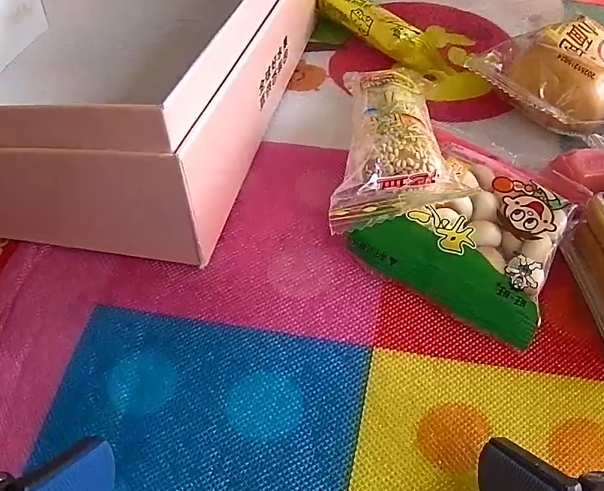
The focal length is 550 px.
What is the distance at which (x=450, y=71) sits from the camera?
11.20 inches

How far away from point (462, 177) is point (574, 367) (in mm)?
79

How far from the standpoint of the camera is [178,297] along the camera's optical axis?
19.3cm

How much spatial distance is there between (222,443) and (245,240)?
0.261ft

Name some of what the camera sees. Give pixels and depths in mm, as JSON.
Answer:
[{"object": "open pink cardboard box", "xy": [76, 134], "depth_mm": 163}]

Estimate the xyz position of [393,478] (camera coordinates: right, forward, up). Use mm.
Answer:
(26, 147, -65)

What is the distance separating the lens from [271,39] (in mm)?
233

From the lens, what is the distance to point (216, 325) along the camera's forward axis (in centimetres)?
18.4

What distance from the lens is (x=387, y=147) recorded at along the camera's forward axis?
0.590 feet

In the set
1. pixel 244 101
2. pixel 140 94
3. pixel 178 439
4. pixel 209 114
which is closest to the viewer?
pixel 178 439

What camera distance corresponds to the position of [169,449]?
0.155 metres

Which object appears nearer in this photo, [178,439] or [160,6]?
[178,439]

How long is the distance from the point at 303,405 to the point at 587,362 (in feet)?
0.316

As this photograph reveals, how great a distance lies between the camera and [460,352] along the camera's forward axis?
17.3cm

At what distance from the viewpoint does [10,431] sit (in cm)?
15.8

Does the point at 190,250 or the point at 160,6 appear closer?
the point at 190,250

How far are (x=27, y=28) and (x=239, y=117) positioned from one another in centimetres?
21.5

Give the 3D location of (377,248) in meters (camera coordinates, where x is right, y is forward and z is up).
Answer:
(0.026, 0.193, -0.001)
